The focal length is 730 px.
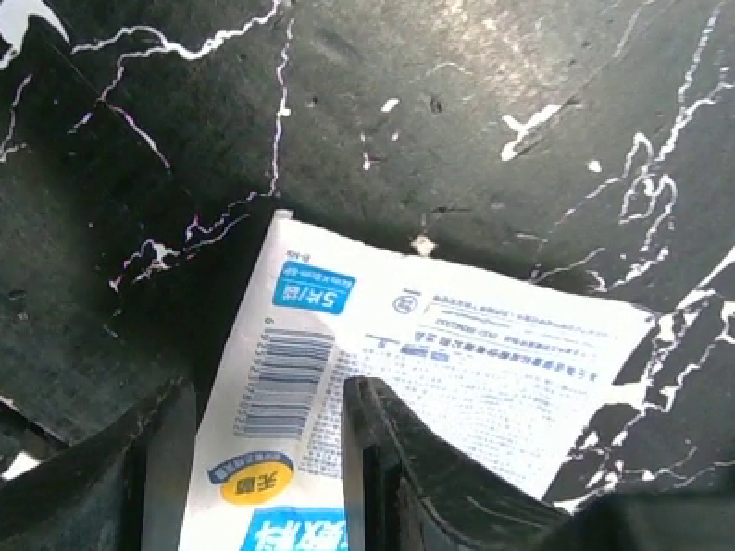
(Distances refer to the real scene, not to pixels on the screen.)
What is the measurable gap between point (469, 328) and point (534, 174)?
0.127 ft

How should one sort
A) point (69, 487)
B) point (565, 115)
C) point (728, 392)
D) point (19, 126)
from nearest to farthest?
point (69, 487), point (19, 126), point (565, 115), point (728, 392)

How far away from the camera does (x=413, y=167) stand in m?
0.16

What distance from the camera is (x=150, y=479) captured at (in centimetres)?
9.9

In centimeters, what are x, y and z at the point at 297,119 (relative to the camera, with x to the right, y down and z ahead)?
(-1.5, -3.3, 15.5)

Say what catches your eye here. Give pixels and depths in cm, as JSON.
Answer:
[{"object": "white packet", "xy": [454, 367], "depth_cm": 16.6}]

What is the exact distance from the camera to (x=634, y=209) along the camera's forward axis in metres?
0.18

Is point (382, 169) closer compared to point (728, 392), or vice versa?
point (382, 169)

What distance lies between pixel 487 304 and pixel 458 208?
0.02 meters

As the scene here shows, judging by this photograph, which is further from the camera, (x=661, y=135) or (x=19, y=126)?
(x=661, y=135)

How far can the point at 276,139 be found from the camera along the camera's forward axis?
156 mm

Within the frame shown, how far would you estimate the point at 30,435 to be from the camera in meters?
0.17

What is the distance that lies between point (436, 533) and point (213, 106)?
0.358 ft

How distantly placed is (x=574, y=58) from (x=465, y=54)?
24 mm

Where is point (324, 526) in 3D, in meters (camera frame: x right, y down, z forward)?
(-0.010, 0.061, 0.176)

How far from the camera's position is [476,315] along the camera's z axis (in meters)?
0.16

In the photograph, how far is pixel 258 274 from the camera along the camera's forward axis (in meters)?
0.15

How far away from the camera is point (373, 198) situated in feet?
0.54
